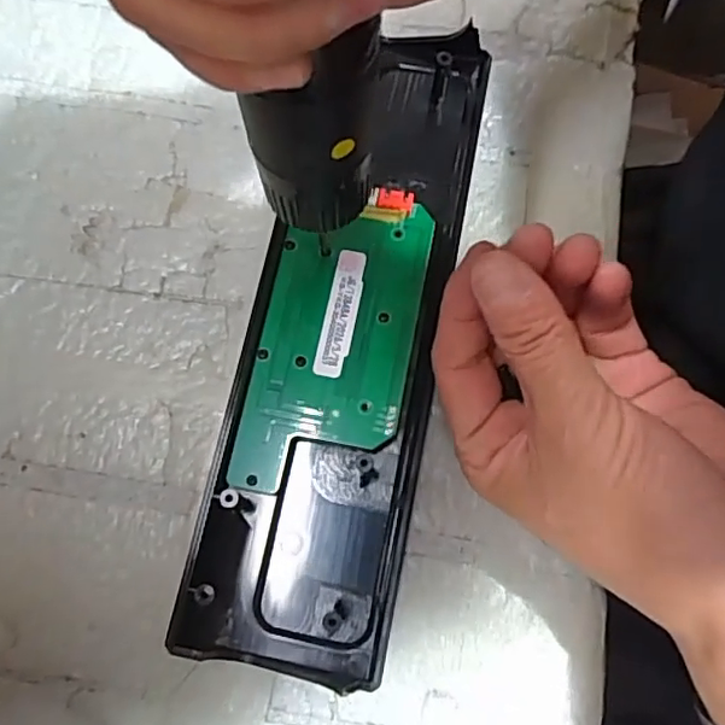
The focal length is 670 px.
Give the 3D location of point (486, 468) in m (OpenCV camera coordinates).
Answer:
(0.038, 0.033, 0.207)

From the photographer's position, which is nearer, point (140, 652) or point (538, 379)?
point (538, 379)

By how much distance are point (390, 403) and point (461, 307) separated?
0.054 m

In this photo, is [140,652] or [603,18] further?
[603,18]

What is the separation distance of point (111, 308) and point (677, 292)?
0.735 feet

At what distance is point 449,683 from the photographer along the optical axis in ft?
0.731

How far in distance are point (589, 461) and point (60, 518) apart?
17.8 cm

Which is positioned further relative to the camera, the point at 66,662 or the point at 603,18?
the point at 603,18

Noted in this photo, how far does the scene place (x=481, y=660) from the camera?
0.737 ft

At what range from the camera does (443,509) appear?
23.8cm

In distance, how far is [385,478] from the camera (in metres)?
0.237

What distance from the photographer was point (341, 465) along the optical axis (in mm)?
238

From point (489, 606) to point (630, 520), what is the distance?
0.246 feet

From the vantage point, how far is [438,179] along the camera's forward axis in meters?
0.260

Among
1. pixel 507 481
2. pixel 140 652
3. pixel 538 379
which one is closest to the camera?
pixel 538 379

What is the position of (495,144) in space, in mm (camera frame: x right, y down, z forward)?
(54, -90, 278)

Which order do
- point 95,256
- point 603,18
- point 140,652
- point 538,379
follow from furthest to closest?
point 603,18 → point 95,256 → point 140,652 → point 538,379

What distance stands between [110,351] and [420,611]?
0.482 ft

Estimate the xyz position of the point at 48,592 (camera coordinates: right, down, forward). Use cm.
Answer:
(-10.8, 7.9, 22.6)

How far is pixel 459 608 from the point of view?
230 mm

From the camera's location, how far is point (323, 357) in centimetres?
24.2

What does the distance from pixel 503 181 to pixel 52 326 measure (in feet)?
0.611

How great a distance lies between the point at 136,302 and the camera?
25.6cm
